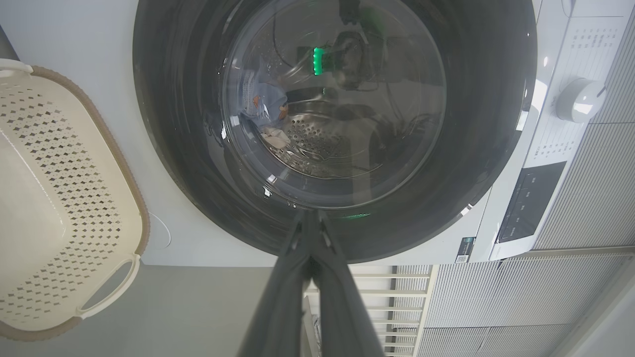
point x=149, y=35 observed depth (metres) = 0.258
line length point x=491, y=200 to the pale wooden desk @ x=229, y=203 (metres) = not found
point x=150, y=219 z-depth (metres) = 0.433
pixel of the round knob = x=578, y=99
